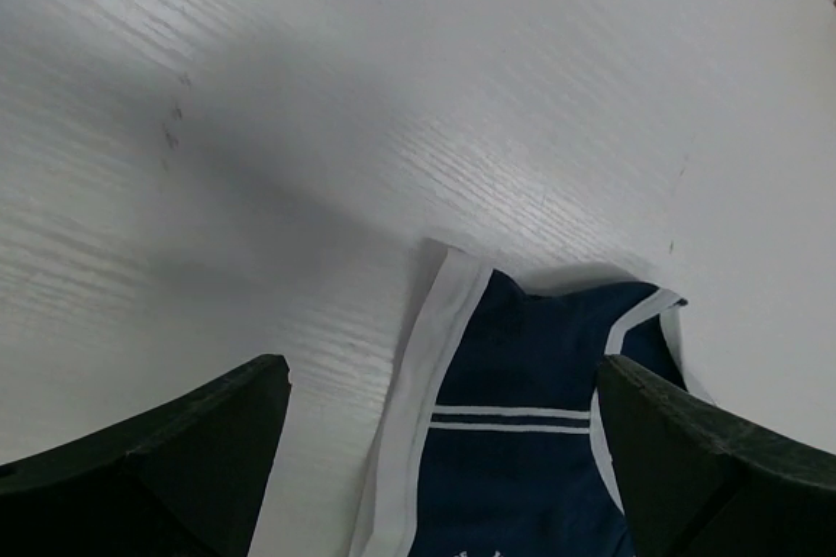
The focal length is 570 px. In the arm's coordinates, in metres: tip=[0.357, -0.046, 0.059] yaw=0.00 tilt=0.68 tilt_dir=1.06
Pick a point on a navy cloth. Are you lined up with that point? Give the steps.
Navy cloth: pixel (522, 547)
Spot straight below the gripper: (393, 310)
Gap right in the picture ≈ 0.048 m
Gap up in the picture ≈ -0.110 m
Picture right, in the arm's axes = (cos(yaw), sin(yaw)) = (cos(0.00), sin(0.00)) = (1.000, 0.000)
Picture up, in the arm's axes = (-sin(yaw), cos(yaw)) = (0.000, 1.000)
Move = gap right × picture right + gap up × picture up = 0.048 × (1.000, 0.000) + (-0.110) × (0.000, 1.000) = (0.048, -0.110) m
Goal = tip + move = (0.357, -0.046) + (0.048, -0.110) = (0.405, -0.156) m
Distance to move = √(0.048² + (-0.110)²) = 0.120 m
Lined up (within 0.02 m)? 0.120 ≥ 0.02, so no
